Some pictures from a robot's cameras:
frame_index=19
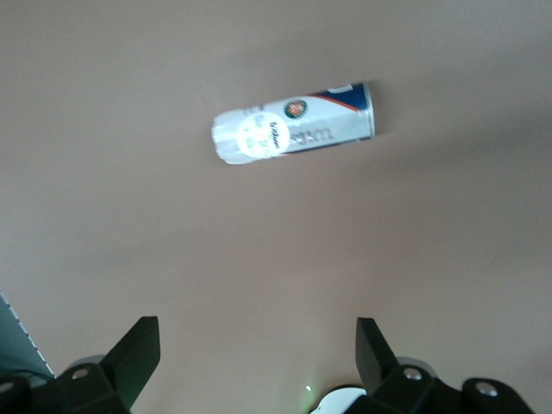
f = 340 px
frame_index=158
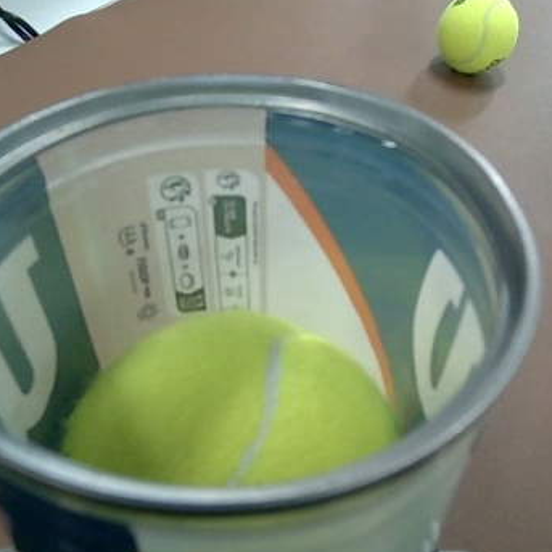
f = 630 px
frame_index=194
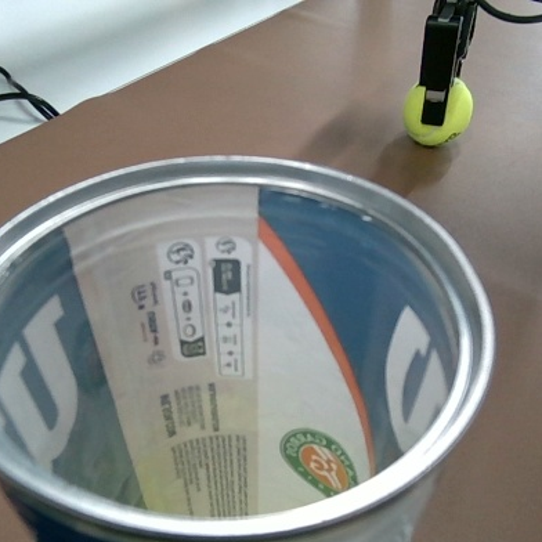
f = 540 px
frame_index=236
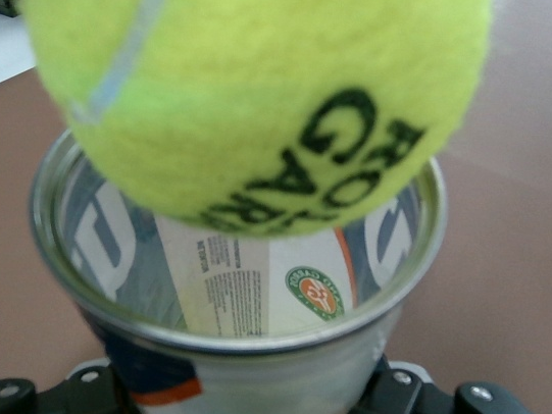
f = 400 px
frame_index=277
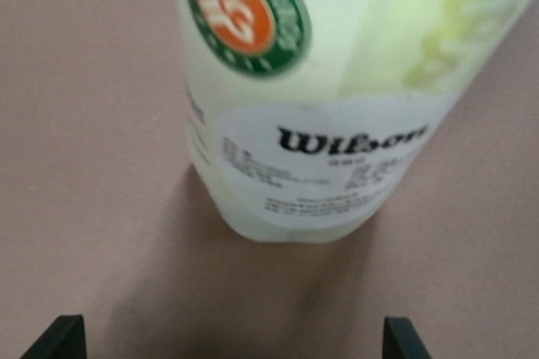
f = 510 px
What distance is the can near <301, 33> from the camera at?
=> 8.3 cm.
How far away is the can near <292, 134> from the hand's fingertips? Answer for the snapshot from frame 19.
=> 31.0 cm.
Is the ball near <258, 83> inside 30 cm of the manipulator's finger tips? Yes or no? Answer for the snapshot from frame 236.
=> Yes.
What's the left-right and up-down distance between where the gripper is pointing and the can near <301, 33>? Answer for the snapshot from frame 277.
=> Right by 1.6 cm, up by 8.9 cm.
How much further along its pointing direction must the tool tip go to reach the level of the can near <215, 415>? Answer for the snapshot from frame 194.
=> 0.9 cm.
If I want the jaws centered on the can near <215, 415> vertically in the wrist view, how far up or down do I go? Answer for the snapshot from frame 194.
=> Up by 3.7 cm.
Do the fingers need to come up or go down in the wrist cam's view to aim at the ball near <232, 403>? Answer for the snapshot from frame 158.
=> Up.
